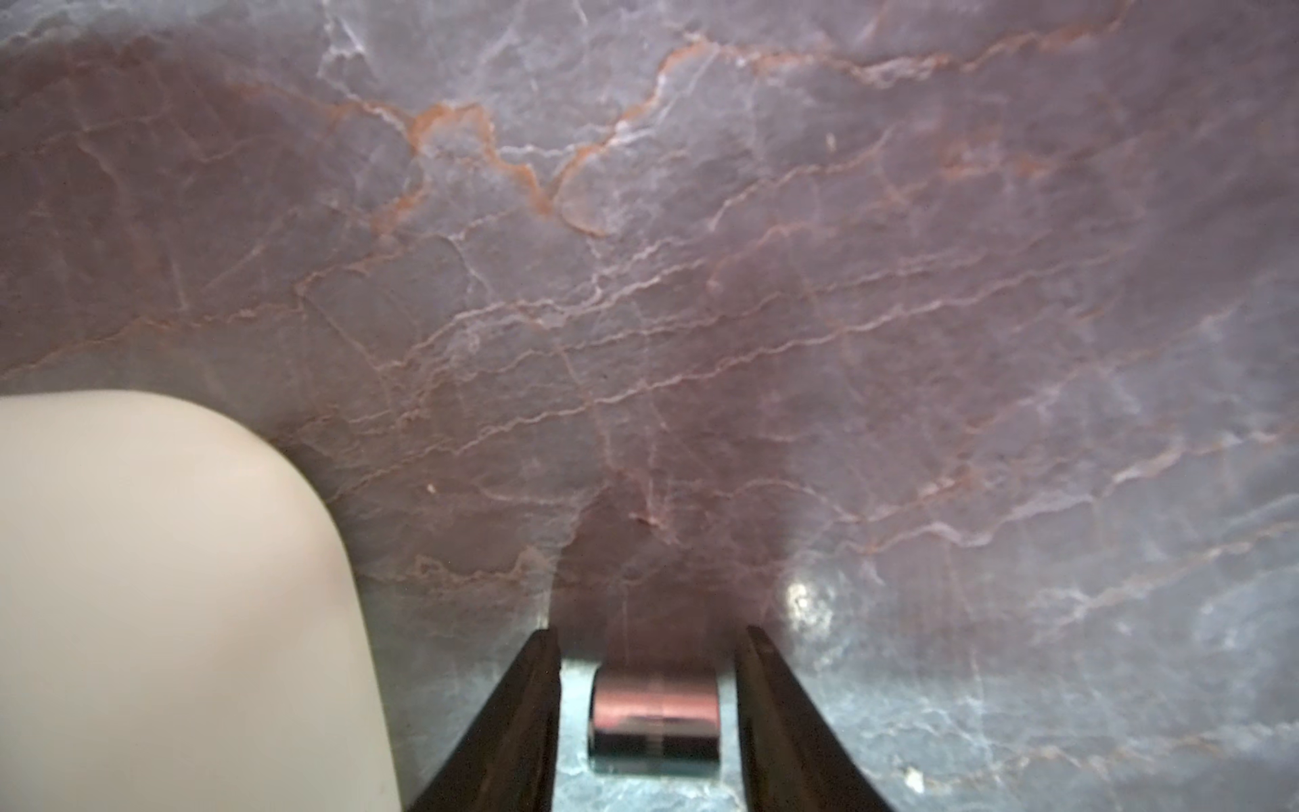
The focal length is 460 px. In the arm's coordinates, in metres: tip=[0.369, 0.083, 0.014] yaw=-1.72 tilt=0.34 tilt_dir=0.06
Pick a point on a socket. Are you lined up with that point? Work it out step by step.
Socket: pixel (655, 714)
Spot straight below the gripper: (644, 657)
Gap right in the image ≈ 0.003 m
Gap up in the image ≈ -0.005 m
Image right, in the arm's axes = (cos(yaw), sin(yaw)) = (cos(-1.72), sin(-1.72)) = (-0.149, -0.989)
Image up, in the arm's axes = (-sin(yaw), cos(yaw)) = (0.989, -0.149)
Move = gap right * image right + gap up * image up = 0.003 * (-0.149, -0.989) + (-0.005) * (0.989, -0.149) = (-0.005, -0.002) m
New position = tip + move = (0.369, 0.083) + (-0.005, -0.002) = (0.364, 0.081) m
Length of the move = sqrt((-0.005)^2 + (-0.002)^2) = 0.005 m
Lined up (within 0.02 m)? 0.005 < 0.02, so yes
